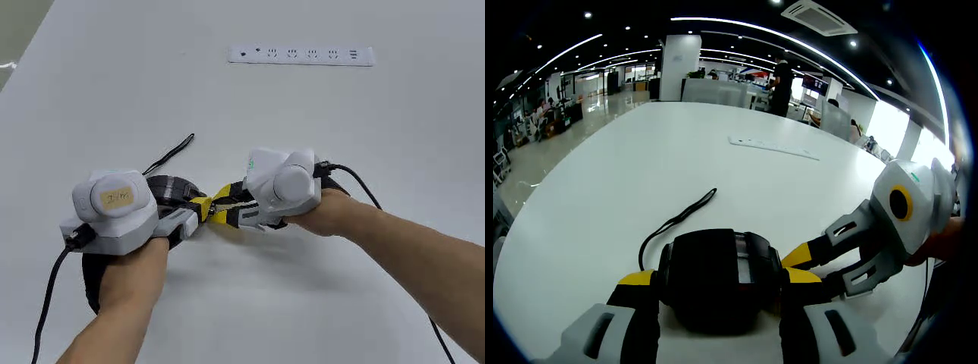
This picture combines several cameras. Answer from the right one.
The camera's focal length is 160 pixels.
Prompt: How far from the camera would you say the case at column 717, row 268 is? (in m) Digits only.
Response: 0.072

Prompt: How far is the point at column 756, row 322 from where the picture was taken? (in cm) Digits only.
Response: 11.2

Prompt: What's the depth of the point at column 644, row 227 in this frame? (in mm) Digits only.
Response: 173

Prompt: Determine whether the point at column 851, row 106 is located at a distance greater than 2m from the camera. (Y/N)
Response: Y

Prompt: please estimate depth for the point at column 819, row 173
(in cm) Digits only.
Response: 37.1

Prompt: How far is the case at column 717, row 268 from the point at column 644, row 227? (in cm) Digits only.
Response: 13.9

